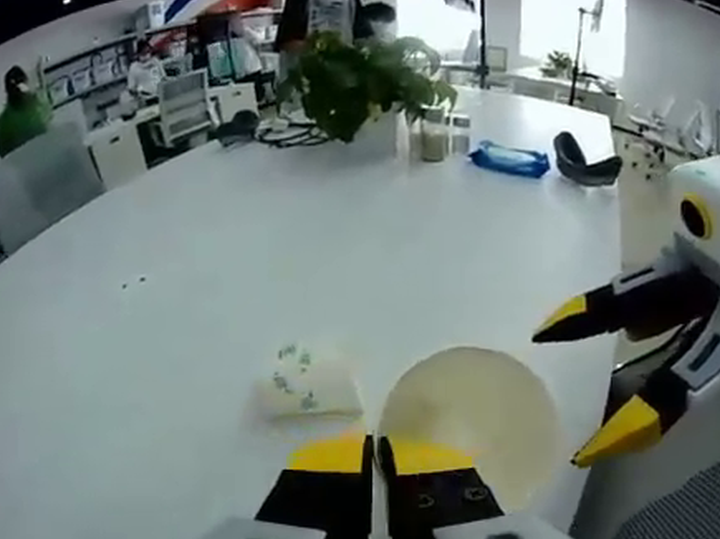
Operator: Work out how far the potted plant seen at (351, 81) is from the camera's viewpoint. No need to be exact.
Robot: Approx. 61 centimeters.
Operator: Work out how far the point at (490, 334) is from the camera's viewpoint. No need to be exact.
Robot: Approx. 35 centimeters.
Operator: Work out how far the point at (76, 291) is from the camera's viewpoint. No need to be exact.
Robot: Approx. 45 centimeters.
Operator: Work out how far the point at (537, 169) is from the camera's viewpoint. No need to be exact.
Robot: Approx. 65 centimeters.
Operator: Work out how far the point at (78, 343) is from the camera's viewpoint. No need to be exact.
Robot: Approx. 36 centimeters.
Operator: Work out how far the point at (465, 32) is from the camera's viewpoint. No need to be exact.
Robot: Approx. 170 centimeters.
